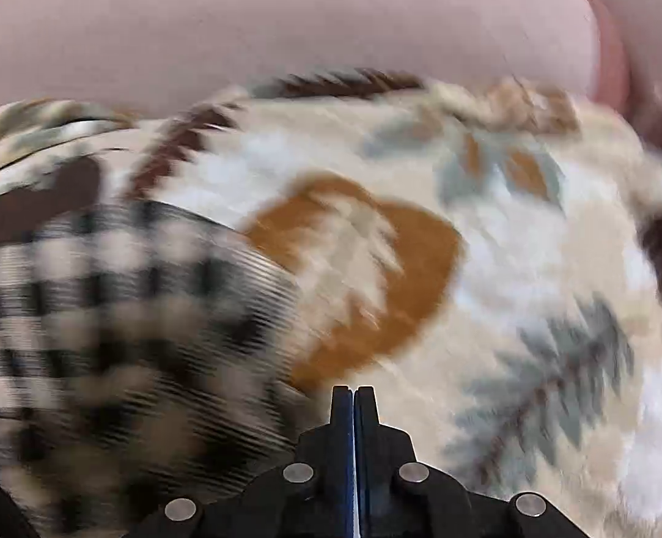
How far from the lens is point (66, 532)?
0.090 meters

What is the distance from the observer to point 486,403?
15.3 cm

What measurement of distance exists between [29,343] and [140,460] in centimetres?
6.3

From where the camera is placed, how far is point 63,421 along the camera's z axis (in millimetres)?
110

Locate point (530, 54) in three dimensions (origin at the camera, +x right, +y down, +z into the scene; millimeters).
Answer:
(183, -207, 276)

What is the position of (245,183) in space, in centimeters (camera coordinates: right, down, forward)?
(-5.2, -5.3, 22.2)

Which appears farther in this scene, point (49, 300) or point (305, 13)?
point (305, 13)

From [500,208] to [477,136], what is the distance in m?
0.065

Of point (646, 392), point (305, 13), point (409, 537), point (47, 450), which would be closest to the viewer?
point (409, 537)

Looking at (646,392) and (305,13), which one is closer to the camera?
(646,392)

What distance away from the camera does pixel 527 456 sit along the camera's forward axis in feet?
0.451

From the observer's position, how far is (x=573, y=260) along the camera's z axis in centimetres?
21.7

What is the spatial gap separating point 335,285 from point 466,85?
23.5 centimetres

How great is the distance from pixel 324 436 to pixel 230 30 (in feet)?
0.947

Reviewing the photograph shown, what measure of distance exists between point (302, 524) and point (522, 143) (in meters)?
0.303

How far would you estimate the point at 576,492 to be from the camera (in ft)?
0.404

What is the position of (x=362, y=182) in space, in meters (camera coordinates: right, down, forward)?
(0.019, -0.053, 0.227)

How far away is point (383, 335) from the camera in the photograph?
0.171 meters

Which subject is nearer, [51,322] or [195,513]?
[195,513]

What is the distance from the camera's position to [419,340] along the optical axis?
0.558 feet

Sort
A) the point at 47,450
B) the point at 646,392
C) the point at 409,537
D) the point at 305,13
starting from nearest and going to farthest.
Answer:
the point at 409,537
the point at 47,450
the point at 646,392
the point at 305,13

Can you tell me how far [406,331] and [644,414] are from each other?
14.2 centimetres

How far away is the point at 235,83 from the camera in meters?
0.274
